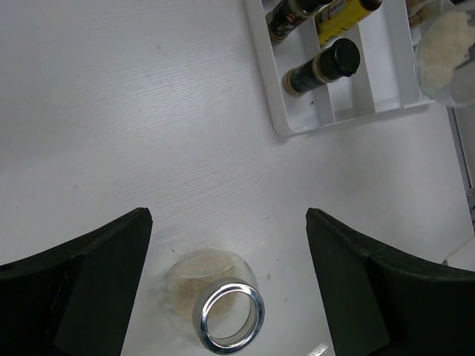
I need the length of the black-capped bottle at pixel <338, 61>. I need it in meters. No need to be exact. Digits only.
0.11
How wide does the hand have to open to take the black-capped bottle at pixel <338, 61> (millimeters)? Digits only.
35
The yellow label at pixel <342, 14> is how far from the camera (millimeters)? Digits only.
352
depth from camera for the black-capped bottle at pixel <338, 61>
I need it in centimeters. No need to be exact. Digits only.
31
